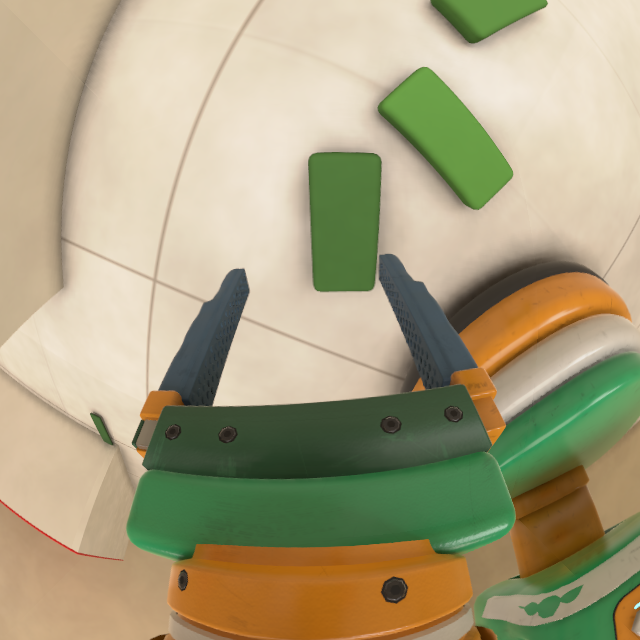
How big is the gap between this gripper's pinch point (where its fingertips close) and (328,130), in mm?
157

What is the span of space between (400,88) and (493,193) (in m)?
0.132

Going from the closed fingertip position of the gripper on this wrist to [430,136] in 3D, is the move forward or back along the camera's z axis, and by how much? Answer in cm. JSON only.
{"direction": "forward", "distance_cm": 2.4}

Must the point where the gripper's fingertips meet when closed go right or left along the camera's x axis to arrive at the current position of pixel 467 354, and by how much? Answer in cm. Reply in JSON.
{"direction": "right", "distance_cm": 5.5}

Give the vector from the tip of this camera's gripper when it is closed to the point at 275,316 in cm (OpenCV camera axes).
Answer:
(-5.0, 2.4, 17.3)

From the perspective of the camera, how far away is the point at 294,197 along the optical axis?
0.256m

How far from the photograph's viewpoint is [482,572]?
1.125m

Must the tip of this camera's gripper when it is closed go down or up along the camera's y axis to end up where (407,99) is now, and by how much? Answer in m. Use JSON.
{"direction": "up", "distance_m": 0.155}

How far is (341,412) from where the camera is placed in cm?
6.1

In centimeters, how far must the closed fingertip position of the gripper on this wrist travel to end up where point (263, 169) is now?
14.8

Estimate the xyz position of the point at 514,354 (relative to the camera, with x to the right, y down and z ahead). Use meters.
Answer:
(0.192, 0.034, 0.226)

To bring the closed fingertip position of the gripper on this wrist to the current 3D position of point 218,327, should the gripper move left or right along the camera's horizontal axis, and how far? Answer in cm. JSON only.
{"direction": "left", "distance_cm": 3.9}

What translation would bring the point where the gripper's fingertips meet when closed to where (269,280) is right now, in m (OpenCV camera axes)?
(-0.053, -0.016, 0.145)

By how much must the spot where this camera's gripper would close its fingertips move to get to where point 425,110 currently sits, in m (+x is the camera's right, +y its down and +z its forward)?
(0.094, -0.149, 0.011)

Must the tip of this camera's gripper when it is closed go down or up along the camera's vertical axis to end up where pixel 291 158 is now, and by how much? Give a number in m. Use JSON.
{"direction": "up", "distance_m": 0.126}

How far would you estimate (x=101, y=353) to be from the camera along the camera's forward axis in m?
0.388

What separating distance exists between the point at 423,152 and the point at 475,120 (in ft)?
0.204

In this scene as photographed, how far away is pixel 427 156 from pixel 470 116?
0.060 metres

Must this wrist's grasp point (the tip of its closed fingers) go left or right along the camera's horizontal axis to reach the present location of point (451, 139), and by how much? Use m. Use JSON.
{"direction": "right", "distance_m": 0.120}

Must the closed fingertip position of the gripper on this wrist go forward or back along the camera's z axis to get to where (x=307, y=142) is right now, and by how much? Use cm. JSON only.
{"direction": "forward", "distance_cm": 5.9}
